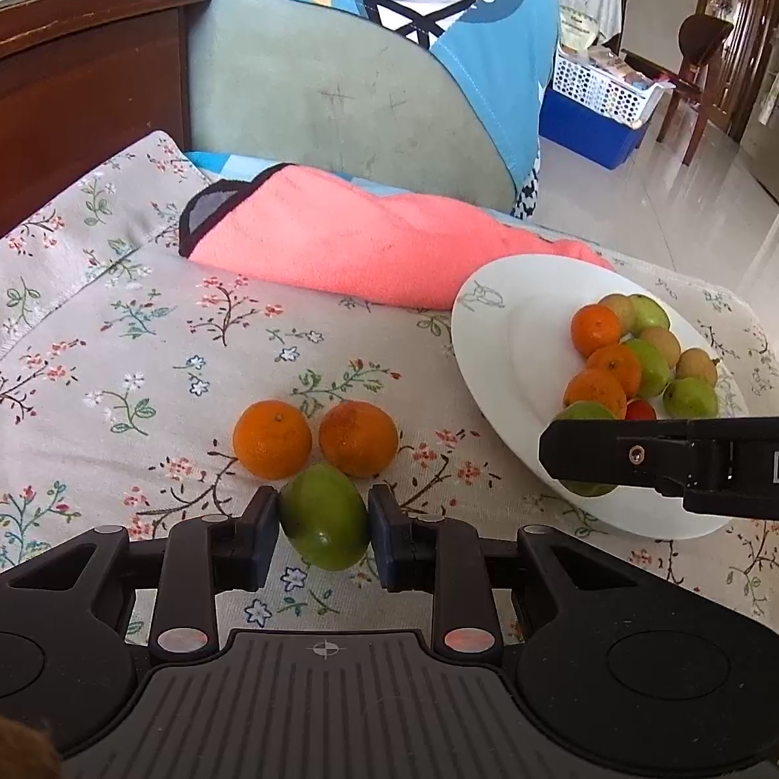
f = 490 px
how wide is the orange at (270, 436), more than 5 centimeters? Yes or no?
No

Can you measure the white plate at (510, 318) to the orange at (270, 436)? Answer in cm. Leave out the unit.
15.9

What distance is the pink towel at (299, 226) from the camera at? Answer in cm. Leave out the unit.
28.2

How far is the green fruit at (325, 522) from me, looking through this camera? Answer in cm. Leave out the unit.
13.3

